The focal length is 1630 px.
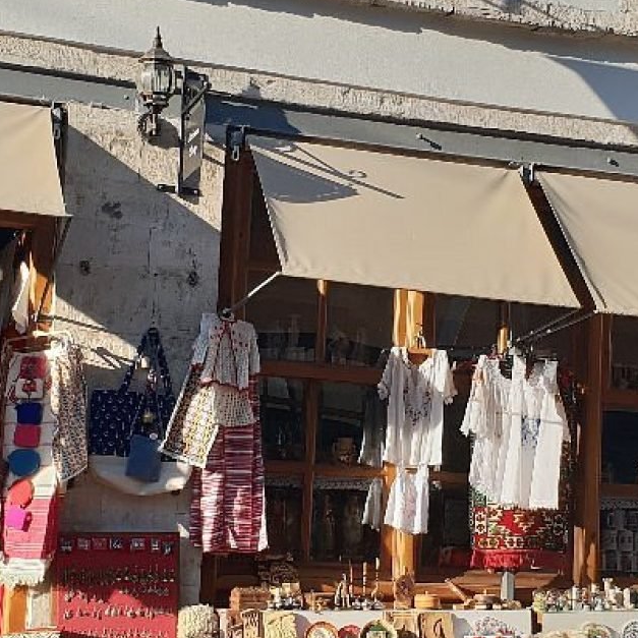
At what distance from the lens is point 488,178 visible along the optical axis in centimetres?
990

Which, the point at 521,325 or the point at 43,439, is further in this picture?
the point at 521,325

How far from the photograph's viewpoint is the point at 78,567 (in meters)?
8.89

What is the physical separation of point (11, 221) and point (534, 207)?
3.21 meters

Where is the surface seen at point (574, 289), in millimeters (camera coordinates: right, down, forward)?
(1569, -182, 9995)

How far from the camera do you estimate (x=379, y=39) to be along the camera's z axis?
9985 millimetres

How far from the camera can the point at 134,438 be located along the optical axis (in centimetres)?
907

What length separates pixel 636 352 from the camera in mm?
10536

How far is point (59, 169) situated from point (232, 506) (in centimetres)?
209

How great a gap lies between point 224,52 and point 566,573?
150 inches

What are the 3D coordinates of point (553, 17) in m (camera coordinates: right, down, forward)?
(1.48, -1.90, 10.30)

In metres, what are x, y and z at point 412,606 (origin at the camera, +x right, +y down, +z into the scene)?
(0.55, 1.69, 9.55)

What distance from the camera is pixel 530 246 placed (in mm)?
9397

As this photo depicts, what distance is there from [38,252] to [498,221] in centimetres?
264

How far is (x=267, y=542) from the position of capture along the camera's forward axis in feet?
30.6

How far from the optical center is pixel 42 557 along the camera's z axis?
868 cm

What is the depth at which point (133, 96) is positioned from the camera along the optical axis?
948 centimetres

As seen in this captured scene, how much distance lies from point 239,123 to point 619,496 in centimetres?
336

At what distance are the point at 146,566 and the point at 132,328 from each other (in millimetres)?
1335
